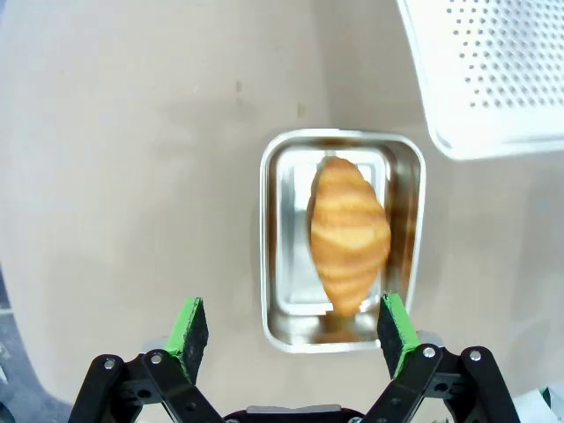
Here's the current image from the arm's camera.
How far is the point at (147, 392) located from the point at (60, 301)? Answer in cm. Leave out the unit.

31.0

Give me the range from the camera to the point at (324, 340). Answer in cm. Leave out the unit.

28.1

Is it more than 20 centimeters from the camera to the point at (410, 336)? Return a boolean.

false

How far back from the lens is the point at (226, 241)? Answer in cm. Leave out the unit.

29.2

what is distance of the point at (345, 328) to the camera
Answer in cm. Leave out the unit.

29.7

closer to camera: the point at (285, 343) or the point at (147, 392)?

point at (147, 392)

